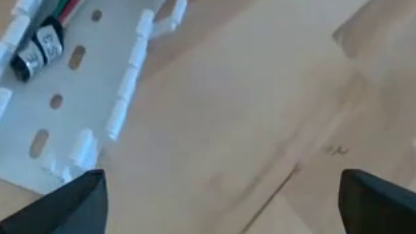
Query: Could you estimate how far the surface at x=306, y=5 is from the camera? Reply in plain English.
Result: Roughly 282 mm from the viewpoint.
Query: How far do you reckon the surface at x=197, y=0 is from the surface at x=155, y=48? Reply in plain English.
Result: Roughly 43 mm.
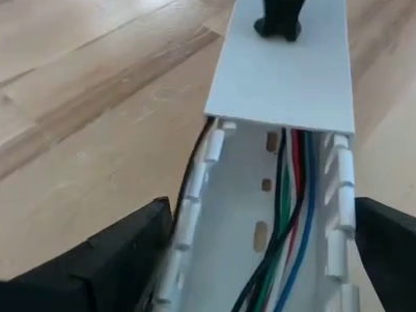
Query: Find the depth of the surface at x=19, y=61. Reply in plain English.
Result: It's about 216 mm away.
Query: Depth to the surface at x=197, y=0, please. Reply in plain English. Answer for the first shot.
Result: It's 246 mm away.
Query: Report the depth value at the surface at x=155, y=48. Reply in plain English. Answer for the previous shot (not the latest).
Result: Depth: 226 mm.
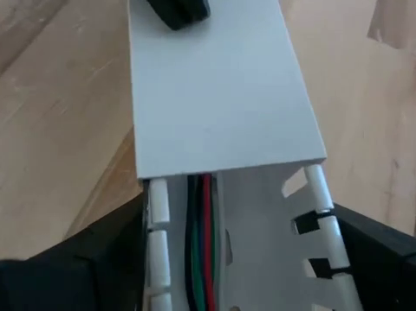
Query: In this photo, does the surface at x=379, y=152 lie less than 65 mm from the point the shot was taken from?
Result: No
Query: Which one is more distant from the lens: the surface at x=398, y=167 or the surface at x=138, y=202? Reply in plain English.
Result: The surface at x=398, y=167 is deeper.
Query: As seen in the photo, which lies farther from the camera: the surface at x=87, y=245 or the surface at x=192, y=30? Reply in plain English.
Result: The farther one is the surface at x=192, y=30.
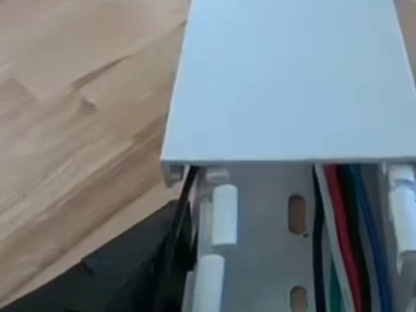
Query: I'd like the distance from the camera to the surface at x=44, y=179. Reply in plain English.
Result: Estimated at 163 mm.
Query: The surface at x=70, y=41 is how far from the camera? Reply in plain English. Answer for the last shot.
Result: 205 mm from the camera.
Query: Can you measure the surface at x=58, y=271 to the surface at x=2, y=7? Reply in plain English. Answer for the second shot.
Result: Roughly 257 mm.
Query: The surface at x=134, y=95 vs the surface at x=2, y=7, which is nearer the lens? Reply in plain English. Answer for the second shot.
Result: Should be the surface at x=134, y=95.
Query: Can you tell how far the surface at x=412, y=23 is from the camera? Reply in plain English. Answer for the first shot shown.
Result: 321 mm or so.
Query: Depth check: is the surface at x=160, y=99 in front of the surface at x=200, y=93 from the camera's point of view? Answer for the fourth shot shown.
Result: No
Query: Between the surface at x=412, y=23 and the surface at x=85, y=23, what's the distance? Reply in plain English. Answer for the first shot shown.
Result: Around 239 mm.
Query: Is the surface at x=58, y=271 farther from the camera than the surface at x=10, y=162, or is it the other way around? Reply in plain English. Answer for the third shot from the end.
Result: The surface at x=10, y=162 lies farther out.
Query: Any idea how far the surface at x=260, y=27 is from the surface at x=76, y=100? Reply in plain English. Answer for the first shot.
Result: It's about 120 mm.
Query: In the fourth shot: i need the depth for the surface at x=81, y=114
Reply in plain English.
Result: The surface at x=81, y=114 sits about 178 mm away.
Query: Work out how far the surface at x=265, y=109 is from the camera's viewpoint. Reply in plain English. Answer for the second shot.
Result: About 116 mm.
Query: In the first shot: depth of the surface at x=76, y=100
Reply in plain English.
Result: 199 mm, roughly.
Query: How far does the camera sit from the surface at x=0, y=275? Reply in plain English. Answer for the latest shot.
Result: It's about 144 mm away.
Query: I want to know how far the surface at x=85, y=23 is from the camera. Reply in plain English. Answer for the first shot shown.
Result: 213 mm or so.
